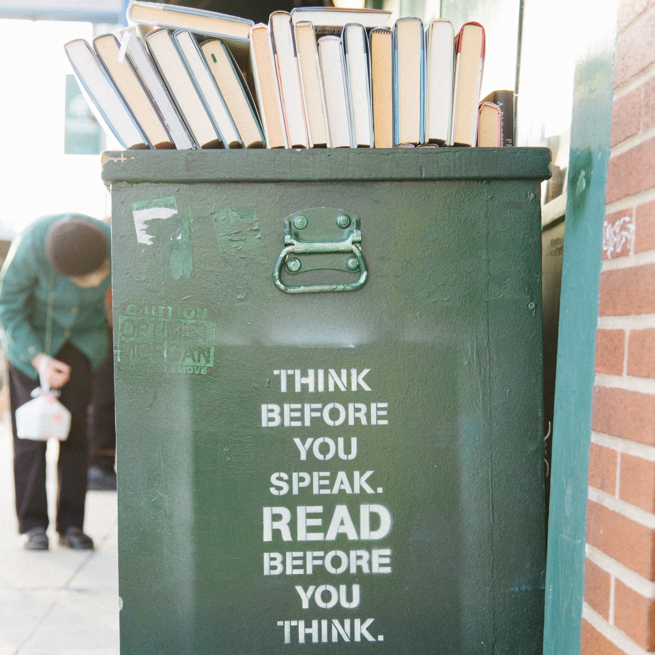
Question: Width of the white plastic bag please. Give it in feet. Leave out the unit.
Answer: 0.7

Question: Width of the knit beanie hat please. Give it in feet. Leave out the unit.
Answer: 0.8

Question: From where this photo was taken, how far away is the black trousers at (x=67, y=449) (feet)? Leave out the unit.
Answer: 13.1

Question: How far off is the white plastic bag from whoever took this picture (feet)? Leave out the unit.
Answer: 11.9

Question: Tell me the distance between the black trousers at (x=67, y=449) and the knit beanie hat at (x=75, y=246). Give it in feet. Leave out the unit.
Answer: 2.8

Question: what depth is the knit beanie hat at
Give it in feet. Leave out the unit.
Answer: 12.5

